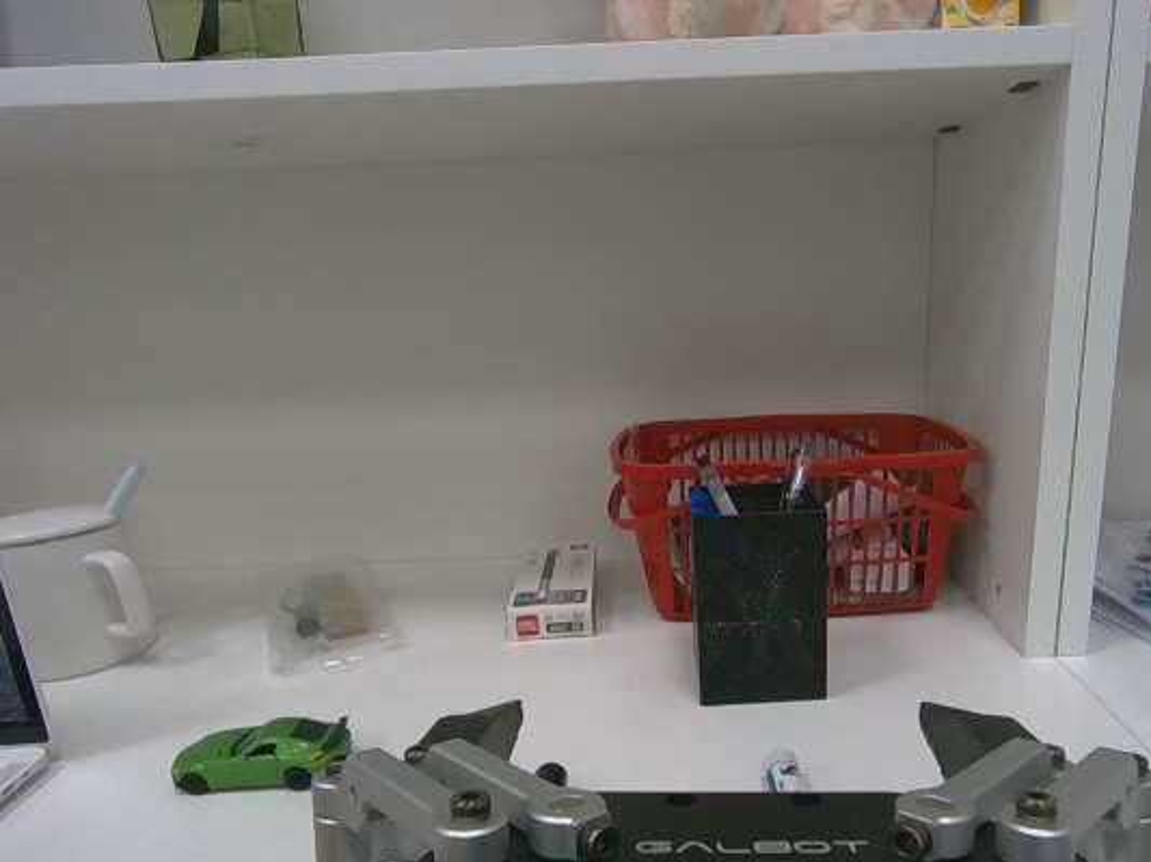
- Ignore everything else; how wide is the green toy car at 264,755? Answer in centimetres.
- 3 centimeters
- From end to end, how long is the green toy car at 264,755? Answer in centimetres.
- 9 centimeters
